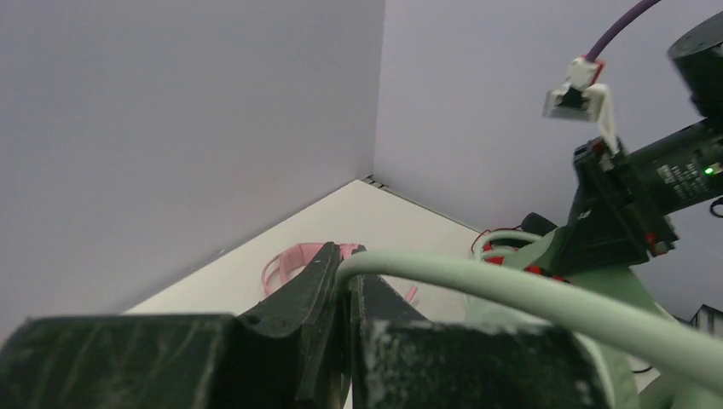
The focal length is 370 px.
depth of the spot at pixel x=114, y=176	20.2 inches
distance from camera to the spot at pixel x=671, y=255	25.6 inches
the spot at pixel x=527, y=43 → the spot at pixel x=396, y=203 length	16.7 inches
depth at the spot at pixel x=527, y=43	26.0 inches
